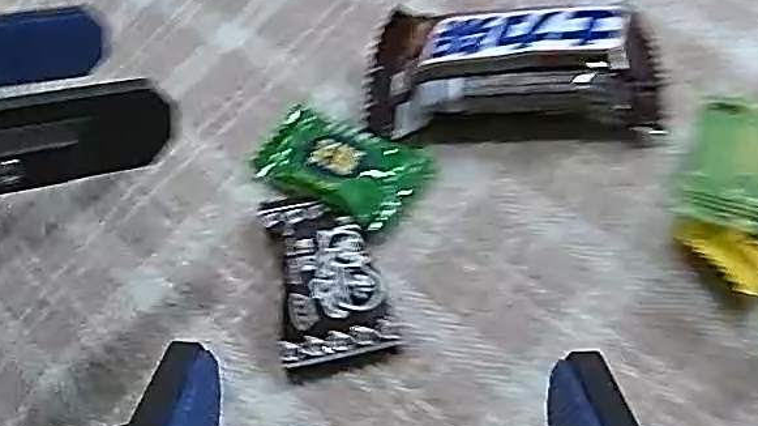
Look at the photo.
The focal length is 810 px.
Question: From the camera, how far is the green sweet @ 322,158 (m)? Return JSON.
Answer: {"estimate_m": 0.215}

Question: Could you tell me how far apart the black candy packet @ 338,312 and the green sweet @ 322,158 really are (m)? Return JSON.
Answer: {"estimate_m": 0.045}

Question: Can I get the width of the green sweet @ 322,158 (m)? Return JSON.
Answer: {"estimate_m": 0.022}

